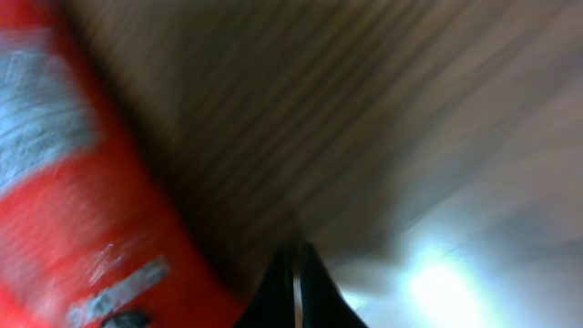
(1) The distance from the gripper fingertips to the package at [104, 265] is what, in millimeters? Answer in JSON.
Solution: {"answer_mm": 59}
